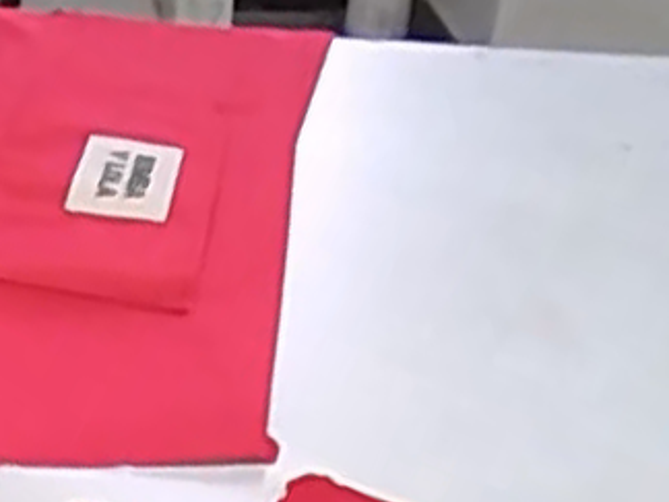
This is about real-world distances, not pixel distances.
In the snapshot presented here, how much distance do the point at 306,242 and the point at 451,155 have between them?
6.7cm

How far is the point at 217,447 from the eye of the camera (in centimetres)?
37.7

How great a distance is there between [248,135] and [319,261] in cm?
6.6

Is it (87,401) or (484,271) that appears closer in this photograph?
(87,401)

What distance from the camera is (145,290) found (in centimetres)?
43.0

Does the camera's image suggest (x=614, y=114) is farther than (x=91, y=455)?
Yes

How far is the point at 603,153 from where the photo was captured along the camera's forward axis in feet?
1.825

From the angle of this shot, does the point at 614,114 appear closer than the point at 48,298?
No

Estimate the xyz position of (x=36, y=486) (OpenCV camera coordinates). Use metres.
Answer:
(-0.077, 0.061, 0.357)

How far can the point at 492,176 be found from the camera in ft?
1.764

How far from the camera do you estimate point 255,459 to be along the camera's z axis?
376mm

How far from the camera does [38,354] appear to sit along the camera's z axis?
1.327ft

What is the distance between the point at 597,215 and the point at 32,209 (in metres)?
0.209

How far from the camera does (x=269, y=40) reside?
0.605m

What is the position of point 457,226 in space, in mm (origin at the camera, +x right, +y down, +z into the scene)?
(45, -9, 522)

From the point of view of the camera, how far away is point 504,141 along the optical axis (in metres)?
0.557

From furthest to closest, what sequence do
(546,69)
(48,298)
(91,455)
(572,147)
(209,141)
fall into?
1. (546,69)
2. (572,147)
3. (209,141)
4. (48,298)
5. (91,455)

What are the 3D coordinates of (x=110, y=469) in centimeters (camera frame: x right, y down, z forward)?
(-5.9, 5.8, 36.5)

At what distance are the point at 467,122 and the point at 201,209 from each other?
0.147 metres

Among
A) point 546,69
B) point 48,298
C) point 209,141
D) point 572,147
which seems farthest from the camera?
point 546,69

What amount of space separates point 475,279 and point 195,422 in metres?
0.155

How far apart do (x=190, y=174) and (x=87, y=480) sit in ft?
0.511

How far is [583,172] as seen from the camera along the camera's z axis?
0.545 meters
